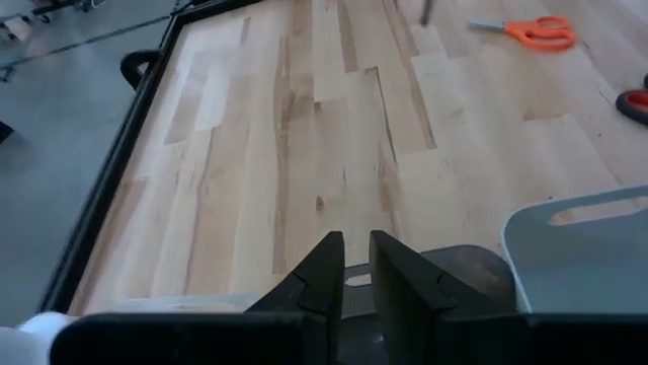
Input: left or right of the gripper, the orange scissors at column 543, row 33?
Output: right
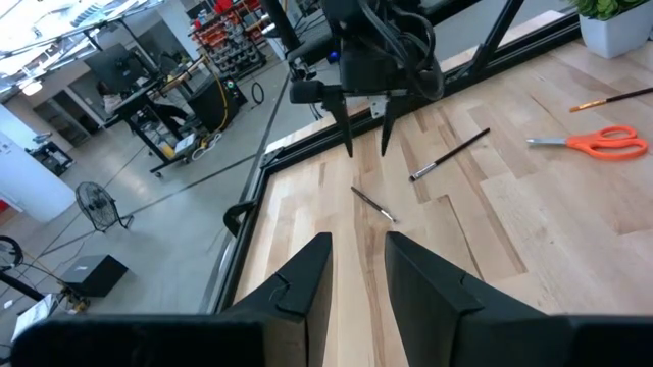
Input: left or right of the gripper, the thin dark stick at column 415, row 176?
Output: right
